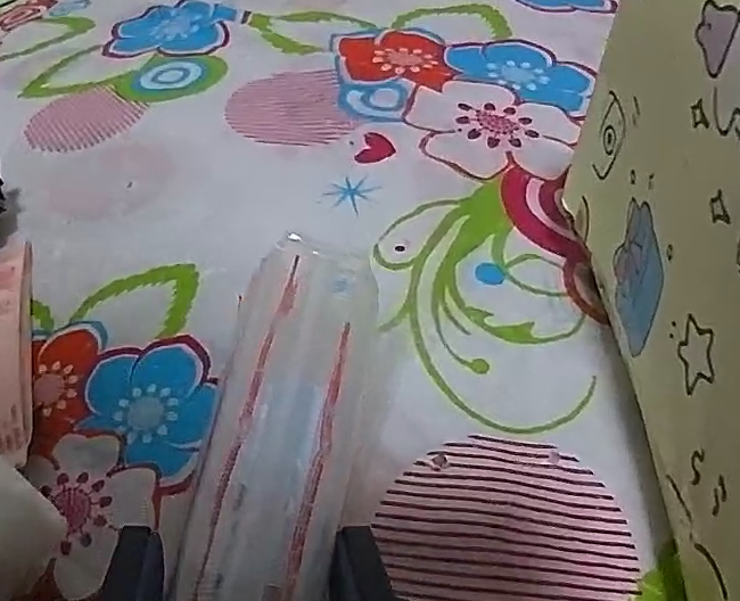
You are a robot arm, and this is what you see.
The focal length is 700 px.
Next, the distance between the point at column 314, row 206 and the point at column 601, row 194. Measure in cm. Approx. 8.8 cm.
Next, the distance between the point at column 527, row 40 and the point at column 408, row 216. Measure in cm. Approx. 16.1 cm.
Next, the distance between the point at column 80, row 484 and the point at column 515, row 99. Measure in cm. Approx. 21.5 cm.
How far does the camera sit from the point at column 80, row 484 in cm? Approx. 14.0 cm.
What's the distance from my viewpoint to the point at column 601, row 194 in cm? Approx. 16.6 cm.
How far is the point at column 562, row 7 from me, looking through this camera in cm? Approx. 35.7 cm.
